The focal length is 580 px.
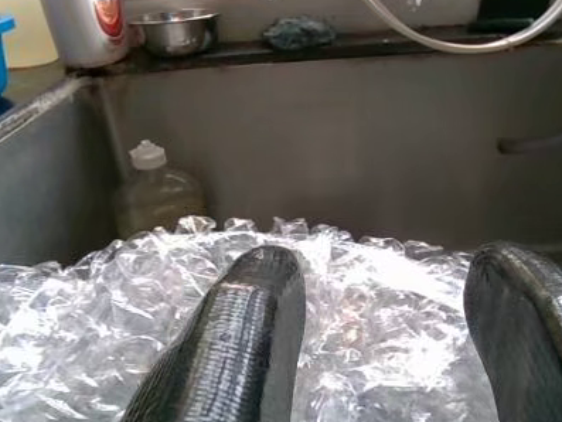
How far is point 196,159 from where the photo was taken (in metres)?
0.59

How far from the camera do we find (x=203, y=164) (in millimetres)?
589

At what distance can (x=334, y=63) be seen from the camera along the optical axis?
533 mm

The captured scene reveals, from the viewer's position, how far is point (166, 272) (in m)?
0.14

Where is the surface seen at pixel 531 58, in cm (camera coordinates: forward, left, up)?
(51.4, -23.5, 14.4)

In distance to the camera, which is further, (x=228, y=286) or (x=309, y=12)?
(x=309, y=12)

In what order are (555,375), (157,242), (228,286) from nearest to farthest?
(555,375) < (228,286) < (157,242)

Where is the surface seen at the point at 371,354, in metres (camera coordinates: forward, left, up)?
(0.118, -0.019, -0.030)

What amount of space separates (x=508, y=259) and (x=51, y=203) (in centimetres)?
42.4

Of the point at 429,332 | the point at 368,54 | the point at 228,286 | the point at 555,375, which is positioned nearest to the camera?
the point at 555,375

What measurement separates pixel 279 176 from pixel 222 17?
0.545 ft

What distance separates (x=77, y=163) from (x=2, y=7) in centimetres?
17.6

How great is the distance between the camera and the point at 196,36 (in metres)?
0.54

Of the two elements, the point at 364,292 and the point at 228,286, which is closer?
the point at 228,286

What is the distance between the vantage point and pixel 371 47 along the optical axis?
0.53m

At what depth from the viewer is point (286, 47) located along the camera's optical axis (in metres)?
0.53

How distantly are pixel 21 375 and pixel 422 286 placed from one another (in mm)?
91

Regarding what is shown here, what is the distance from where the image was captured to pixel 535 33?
495mm

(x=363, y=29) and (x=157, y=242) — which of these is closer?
(x=157, y=242)

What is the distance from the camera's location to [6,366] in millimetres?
132

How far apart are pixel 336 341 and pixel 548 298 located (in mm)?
55

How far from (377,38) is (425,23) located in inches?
2.55

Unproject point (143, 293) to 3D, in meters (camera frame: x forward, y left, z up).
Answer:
(0.140, 0.032, -0.020)
